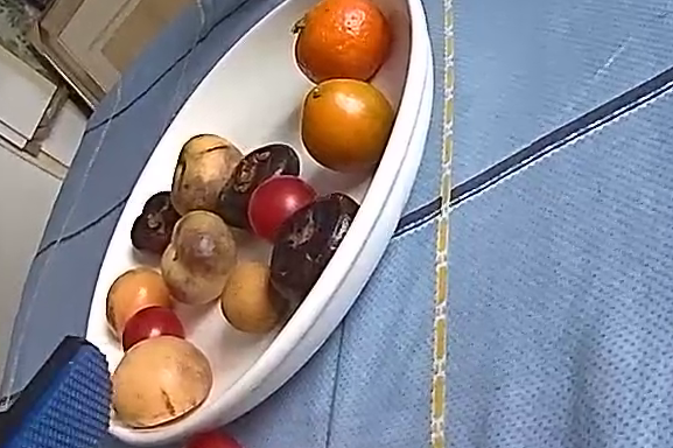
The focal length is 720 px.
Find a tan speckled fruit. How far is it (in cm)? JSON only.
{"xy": [165, 378], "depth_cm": 27.3}
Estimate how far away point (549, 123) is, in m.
0.247
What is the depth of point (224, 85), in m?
0.432
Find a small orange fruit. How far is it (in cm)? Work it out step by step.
Pixel: (346, 120)
Endpoints: (347, 79), (347, 169)
Size in the image = 169 - 79 = 90 px
Actual size ~ 3.5 cm
Distance = focal length * actual size / size in the image = 720 * 3.5 / 90 = 28.0 cm
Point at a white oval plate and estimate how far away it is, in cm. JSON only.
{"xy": [250, 99], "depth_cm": 42.3}
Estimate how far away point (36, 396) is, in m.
0.086
